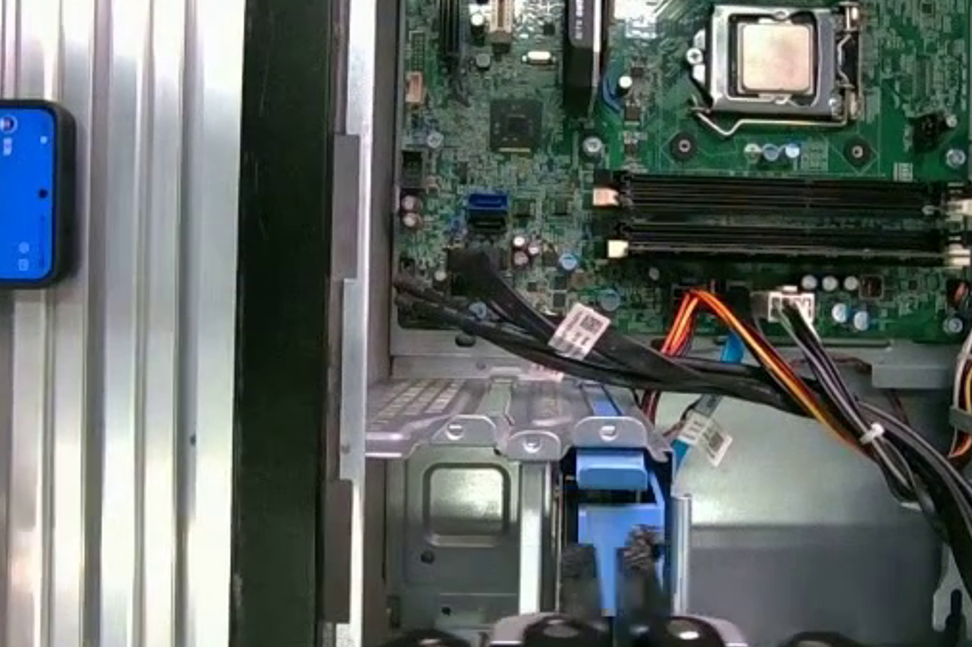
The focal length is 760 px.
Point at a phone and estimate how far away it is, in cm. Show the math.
Location: (10, 146)
Edges: (11, 102), (11, 287)
Size in pixels = 287 - 102 = 185 px
Actual size ~ 7.7 cm
Depth = focal length * actual size / size in pixels = 760 * 7.7 / 185 = 31.6 cm
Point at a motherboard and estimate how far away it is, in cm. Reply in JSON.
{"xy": [688, 58], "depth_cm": 32.0}
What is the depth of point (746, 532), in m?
0.340
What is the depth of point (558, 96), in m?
0.321
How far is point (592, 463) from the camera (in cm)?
17.9
